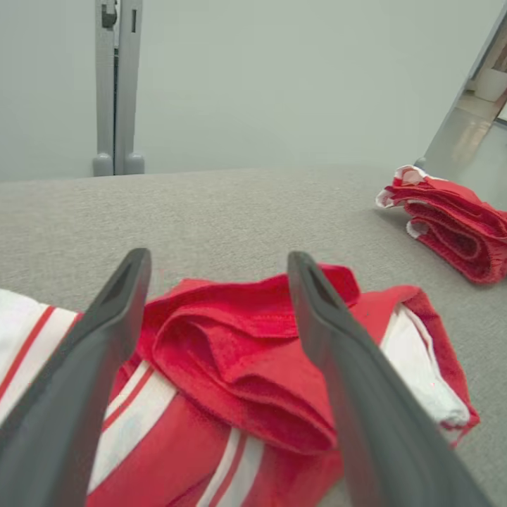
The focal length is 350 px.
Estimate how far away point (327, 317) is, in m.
0.080
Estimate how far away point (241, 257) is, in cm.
29.2
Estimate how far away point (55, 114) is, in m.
0.631
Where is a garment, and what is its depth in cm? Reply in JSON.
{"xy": [495, 245], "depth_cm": 30.2}
